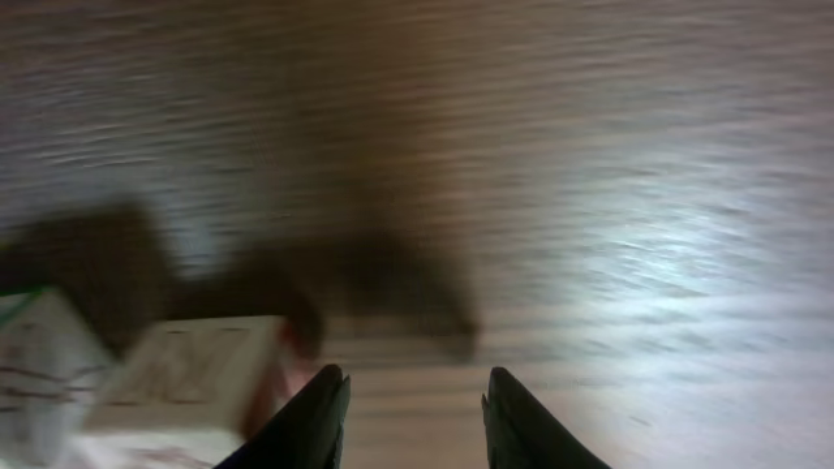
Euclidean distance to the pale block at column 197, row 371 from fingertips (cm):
4
